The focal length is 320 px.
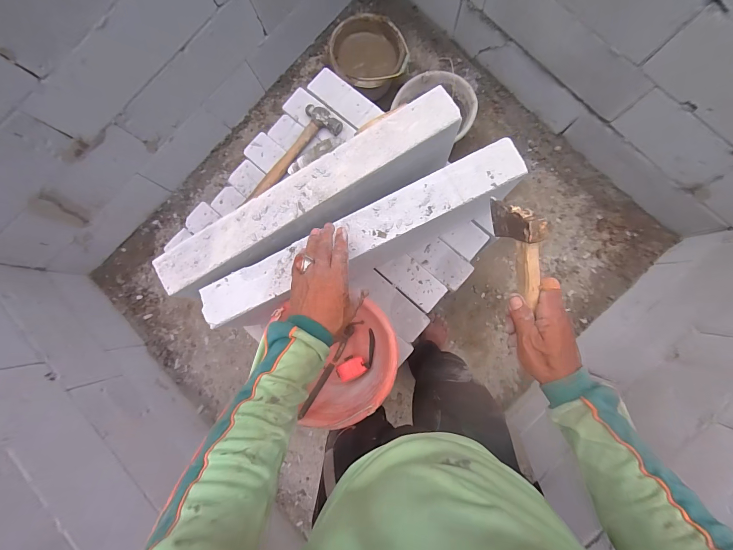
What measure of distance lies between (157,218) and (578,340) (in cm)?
172.0

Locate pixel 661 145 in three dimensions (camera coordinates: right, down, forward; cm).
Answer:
(90.6, -39.8, 97.9)

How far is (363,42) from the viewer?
123.1cm

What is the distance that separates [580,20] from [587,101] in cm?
24.2

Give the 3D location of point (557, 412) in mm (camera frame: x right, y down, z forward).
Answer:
(225, 162, 375)

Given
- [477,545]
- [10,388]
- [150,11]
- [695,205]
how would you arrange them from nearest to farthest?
[477,545], [10,388], [150,11], [695,205]

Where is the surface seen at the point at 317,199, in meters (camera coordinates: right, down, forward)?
(-0.085, -0.130, 0.548)

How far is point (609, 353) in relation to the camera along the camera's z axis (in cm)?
101.4

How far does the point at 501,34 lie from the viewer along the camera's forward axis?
112.6 centimetres

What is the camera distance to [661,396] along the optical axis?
73.9cm

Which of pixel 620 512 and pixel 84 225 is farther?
pixel 84 225

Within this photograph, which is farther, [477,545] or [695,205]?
[695,205]

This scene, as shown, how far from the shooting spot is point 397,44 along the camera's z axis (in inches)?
47.17

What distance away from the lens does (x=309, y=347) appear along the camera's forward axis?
394 millimetres

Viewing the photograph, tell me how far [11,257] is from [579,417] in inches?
60.43

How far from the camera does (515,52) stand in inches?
44.74

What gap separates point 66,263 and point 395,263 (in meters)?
1.27

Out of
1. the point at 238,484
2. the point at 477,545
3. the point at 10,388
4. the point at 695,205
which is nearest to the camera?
the point at 477,545

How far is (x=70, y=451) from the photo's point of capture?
0.80m

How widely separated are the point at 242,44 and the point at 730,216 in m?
1.69

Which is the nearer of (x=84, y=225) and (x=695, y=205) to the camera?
(x=695, y=205)

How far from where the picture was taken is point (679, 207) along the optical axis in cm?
105.5

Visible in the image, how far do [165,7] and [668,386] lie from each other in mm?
1634
